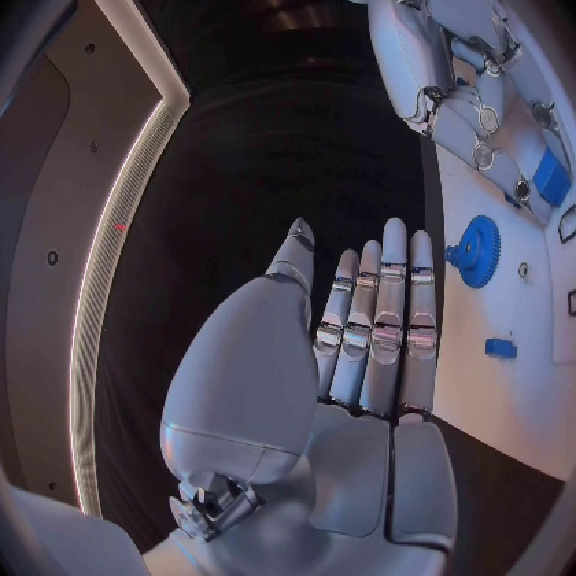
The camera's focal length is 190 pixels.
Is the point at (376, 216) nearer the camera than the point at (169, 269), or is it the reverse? The point at (376, 216)
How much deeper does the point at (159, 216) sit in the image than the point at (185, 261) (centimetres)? About 14 cm
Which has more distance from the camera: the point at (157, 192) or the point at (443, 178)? The point at (157, 192)
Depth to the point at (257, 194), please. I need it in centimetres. About 69 cm
